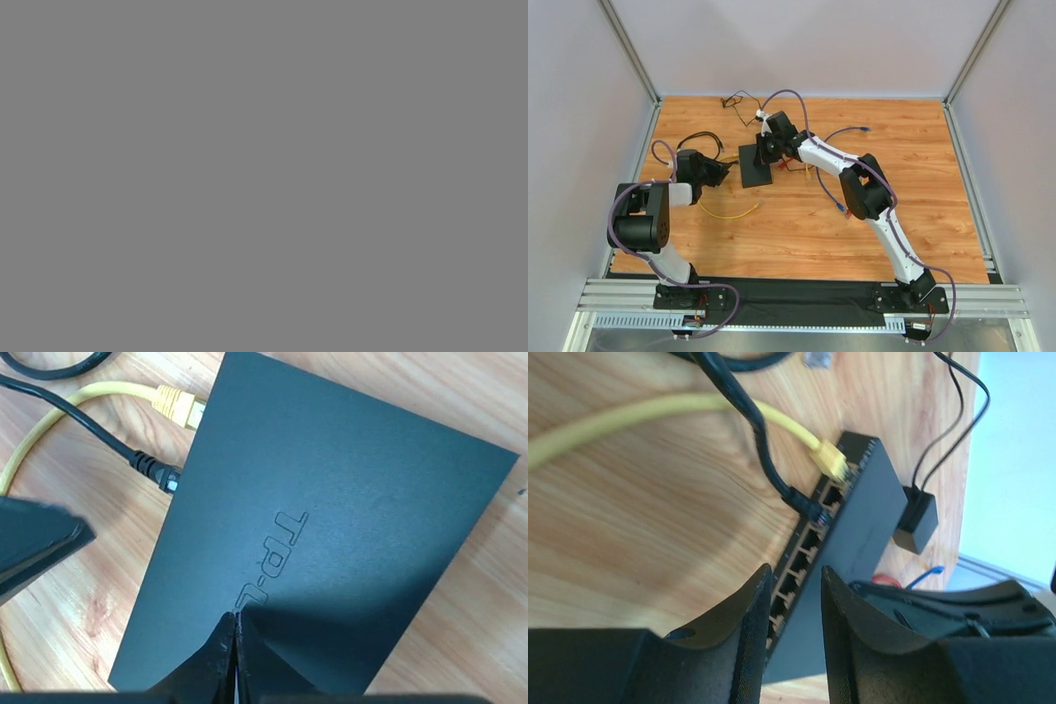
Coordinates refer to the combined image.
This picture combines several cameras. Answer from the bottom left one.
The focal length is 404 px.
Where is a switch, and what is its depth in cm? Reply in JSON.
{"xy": [348, 506], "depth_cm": 12.4}
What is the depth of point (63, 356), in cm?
21.6
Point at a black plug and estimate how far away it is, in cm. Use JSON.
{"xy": [152, 469], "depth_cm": 17.3}
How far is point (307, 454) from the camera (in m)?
0.128
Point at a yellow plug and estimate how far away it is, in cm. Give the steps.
Position in the image: (176, 407)
Edge pixels: (172, 420), (184, 391)
Size in pixels = √((184 − 172)² + (420 − 391)²) = 31 px
True size ≈ 1.2 cm
Distance = focal length × true size / size in pixels = 404 × 1.2 / 31 = 15.6 cm
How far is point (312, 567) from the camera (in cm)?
13.2
